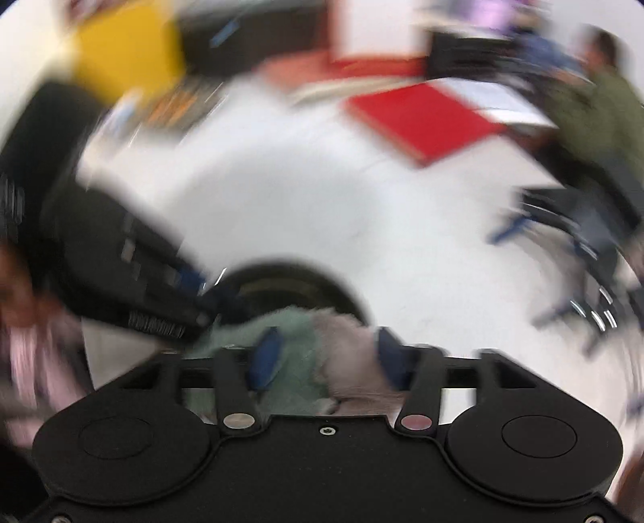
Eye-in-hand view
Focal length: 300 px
camera range to the point at (x=351, y=197) ... 34.3 cm
estimated depth of the point at (x=568, y=362) ... 23.6 cm
the point at (x=562, y=353) camera distance ... 24.3 cm
the point at (x=213, y=111) distance from the point at (x=568, y=362) ... 61.6 cm
the point at (x=231, y=225) vs the point at (x=213, y=111) closest ... The point at (x=231, y=225)
the point at (x=230, y=33) observed depth ... 42.5 cm
depth reading for the point at (x=506, y=326) ... 26.1 cm
the point at (x=562, y=353) distance from the point at (x=506, y=326) ... 8.4 cm
